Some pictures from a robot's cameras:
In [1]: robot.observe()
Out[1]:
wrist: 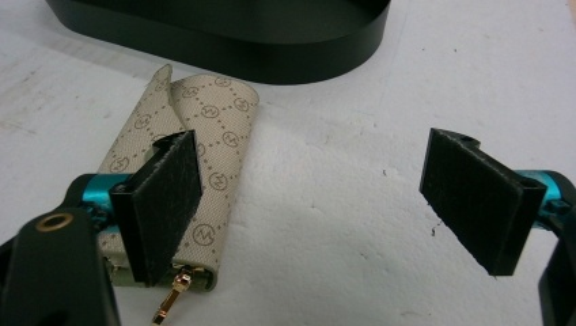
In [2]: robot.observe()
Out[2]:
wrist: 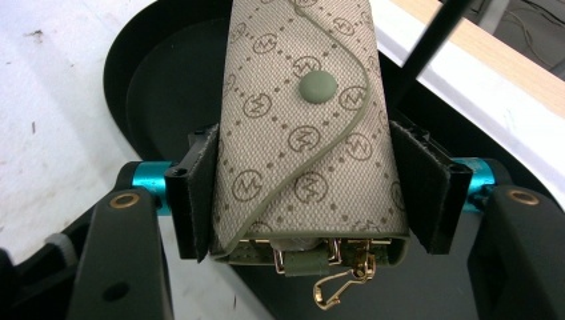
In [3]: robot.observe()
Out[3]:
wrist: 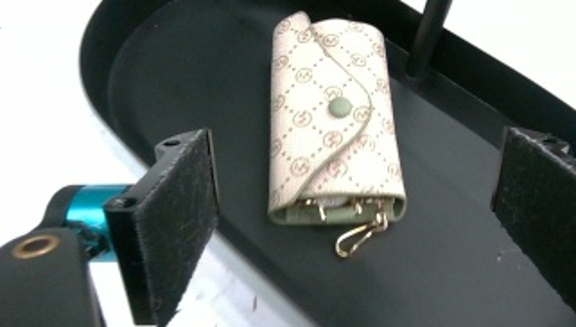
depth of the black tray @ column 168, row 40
24 cm
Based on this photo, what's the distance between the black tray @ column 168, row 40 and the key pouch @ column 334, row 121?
13 cm
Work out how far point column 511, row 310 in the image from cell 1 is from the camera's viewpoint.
11 cm
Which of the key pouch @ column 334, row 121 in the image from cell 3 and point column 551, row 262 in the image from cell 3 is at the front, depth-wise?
Point column 551, row 262 in the image from cell 3
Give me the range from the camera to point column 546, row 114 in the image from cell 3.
19 cm
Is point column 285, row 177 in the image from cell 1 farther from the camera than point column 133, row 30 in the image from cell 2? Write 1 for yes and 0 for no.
0
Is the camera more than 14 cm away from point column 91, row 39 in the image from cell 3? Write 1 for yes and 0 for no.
1
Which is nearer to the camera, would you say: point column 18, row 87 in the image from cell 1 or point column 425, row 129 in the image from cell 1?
Point column 425, row 129 in the image from cell 1
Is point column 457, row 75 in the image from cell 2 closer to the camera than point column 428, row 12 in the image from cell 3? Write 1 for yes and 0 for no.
0
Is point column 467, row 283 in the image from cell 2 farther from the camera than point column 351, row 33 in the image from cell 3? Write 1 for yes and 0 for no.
0
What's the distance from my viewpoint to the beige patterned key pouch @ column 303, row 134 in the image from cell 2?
9 cm
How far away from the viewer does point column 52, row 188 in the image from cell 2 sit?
16 cm
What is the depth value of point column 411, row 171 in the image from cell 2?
9 cm
